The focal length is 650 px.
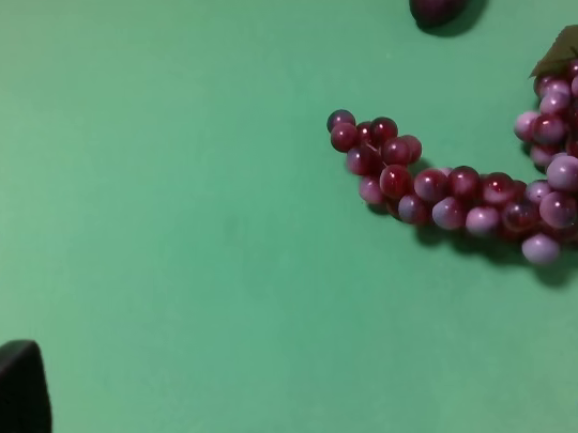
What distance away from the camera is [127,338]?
32.9 centimetres

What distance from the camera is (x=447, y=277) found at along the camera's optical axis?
1.099 feet

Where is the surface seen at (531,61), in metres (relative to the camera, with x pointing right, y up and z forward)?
(0.157, 0.101, 0.425)

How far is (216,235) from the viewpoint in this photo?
0.361 m

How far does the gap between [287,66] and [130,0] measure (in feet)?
0.488

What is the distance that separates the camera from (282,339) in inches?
12.62

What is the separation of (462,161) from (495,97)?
0.057 m

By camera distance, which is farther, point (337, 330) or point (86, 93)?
point (86, 93)

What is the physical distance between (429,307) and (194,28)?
27.4 centimetres

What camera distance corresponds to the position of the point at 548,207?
1.027ft

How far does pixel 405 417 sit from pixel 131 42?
32.5 cm

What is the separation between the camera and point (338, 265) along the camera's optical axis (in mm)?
343

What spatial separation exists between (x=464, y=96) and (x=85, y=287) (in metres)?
0.254

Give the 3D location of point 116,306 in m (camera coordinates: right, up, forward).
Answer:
(-0.090, -0.047, 0.340)

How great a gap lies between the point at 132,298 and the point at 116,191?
0.076 m

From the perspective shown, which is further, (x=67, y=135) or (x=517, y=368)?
(x=67, y=135)

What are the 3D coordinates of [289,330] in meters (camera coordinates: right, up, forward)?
(0.000, -0.057, 0.323)

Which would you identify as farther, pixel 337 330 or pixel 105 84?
pixel 105 84

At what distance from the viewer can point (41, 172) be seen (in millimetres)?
401

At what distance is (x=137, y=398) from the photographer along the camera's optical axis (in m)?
0.310

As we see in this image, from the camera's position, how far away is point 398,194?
0.350 metres
